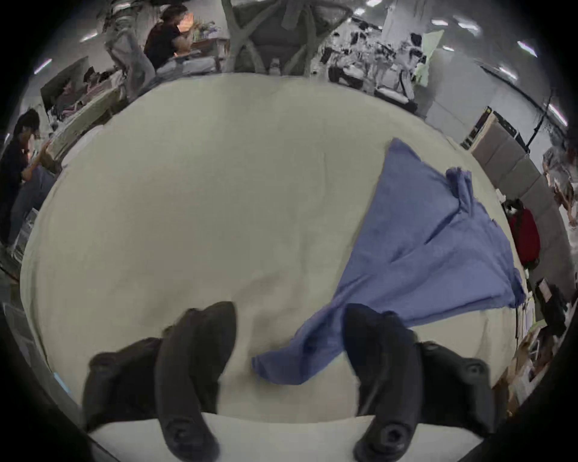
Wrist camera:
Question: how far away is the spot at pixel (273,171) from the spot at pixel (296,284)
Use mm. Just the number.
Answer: 148

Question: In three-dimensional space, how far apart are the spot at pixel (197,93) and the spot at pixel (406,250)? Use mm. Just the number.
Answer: 681

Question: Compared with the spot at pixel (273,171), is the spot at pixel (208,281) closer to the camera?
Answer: Yes

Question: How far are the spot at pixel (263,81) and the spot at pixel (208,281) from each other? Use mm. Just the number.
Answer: 695

